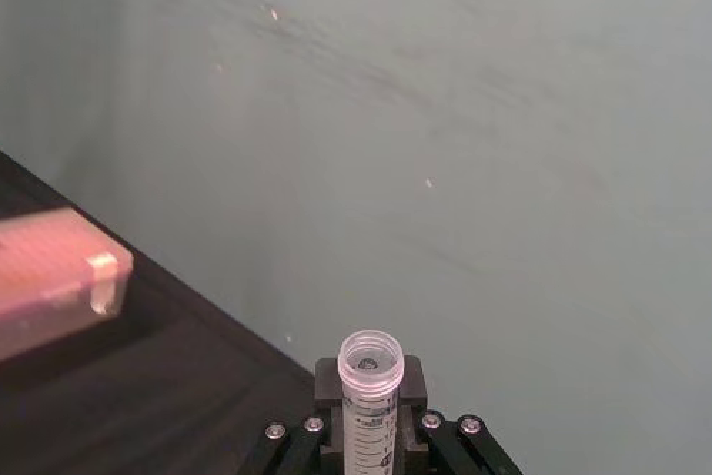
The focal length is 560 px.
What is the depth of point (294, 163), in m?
0.824
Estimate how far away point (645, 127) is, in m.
0.584
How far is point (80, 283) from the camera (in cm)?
38.7
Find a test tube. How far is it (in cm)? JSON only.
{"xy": [371, 365], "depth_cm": 14.8}
